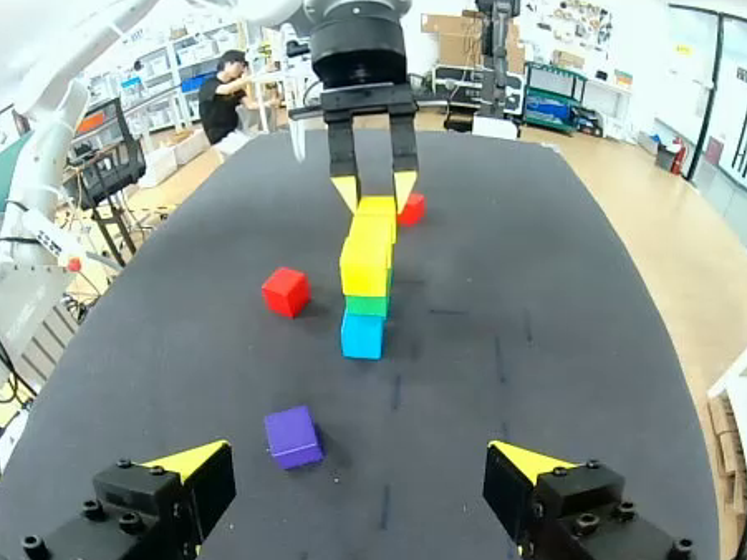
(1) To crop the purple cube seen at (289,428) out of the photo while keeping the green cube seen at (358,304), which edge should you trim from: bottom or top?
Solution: Bottom.
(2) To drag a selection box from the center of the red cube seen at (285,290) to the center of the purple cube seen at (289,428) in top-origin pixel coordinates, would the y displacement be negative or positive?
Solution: Positive.
